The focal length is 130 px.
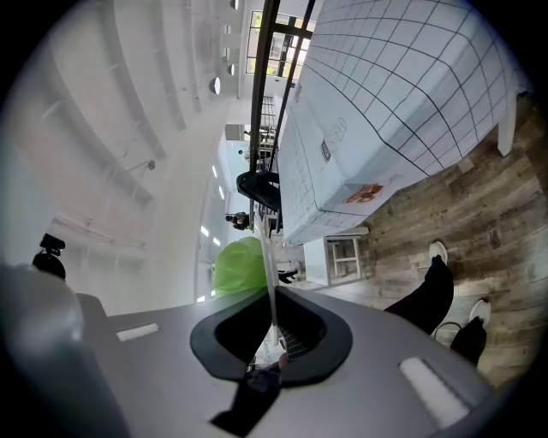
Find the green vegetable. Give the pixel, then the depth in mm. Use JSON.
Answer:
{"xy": [238, 267], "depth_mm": 107}

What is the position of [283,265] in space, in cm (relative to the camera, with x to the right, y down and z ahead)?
(25.7, 111.5, 307.6)

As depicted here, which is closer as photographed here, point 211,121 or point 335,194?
point 335,194

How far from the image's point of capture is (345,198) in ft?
1.176

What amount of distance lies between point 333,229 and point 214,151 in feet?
12.893

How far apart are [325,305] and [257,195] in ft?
4.296

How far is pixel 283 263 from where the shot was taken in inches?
121.18

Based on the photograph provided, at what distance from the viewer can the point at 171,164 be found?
9.056ft

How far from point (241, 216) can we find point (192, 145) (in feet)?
8.485

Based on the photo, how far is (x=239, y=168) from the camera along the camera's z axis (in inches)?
198.86

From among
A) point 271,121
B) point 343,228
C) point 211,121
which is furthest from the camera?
point 271,121

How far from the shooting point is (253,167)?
1.345 m

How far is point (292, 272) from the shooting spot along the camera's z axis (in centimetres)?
198.5

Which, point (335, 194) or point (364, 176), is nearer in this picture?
point (364, 176)

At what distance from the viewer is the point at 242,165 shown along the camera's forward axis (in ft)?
16.384

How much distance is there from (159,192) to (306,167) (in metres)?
3.456

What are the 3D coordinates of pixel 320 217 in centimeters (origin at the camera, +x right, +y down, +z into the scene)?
(18.8, -1.0, 49.8)

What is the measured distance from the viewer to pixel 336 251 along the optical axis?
1304mm
